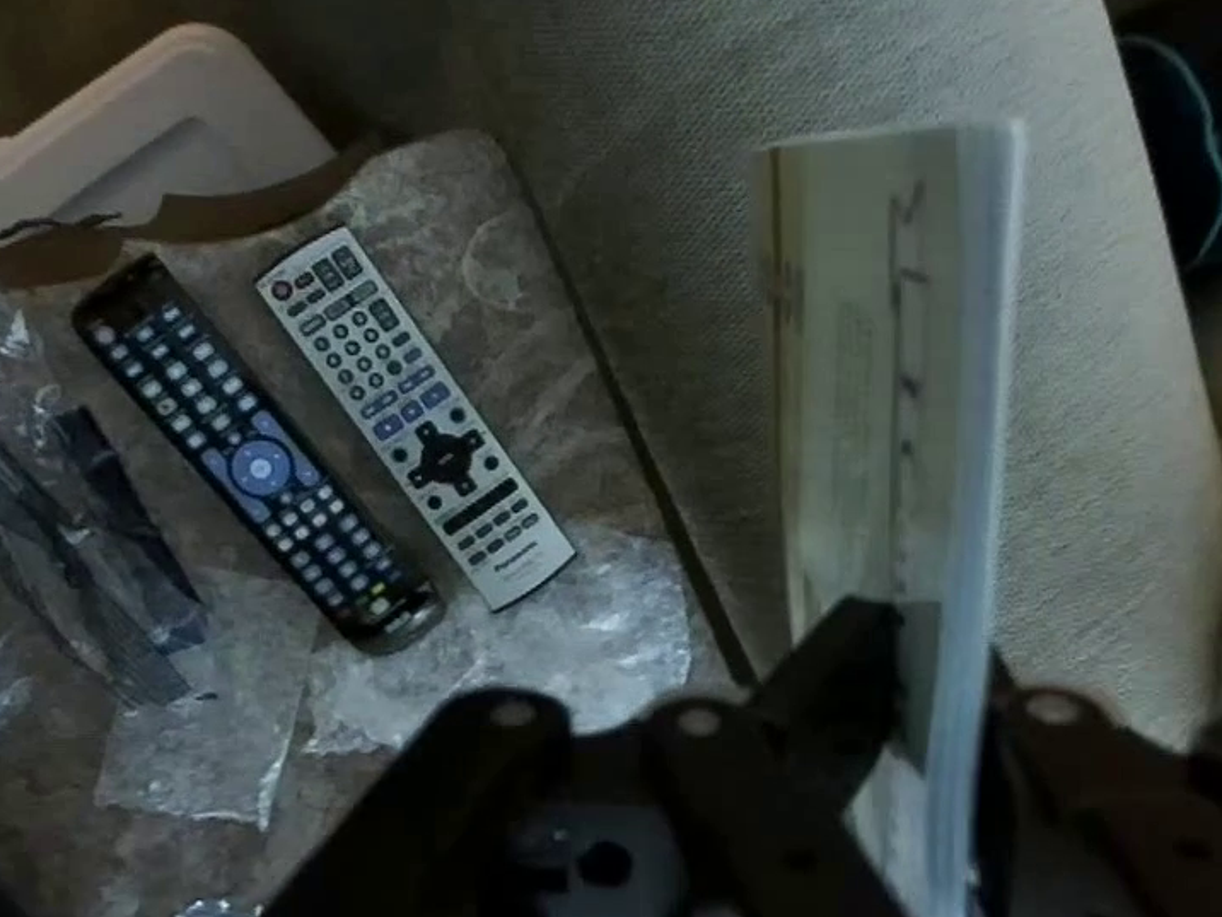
The physical width of the silver remote at 323,291 comes out to 5.0 cm.
The black remote at 164,350 measures 4.5 cm across.
Physically, the silver remote at 323,291 is about 18.9 cm in length.
The object referred to as the black remote at 164,350 is roughly 21.0 cm long.
The camera sees the black remote at 164,350 at a depth of 54.3 cm.
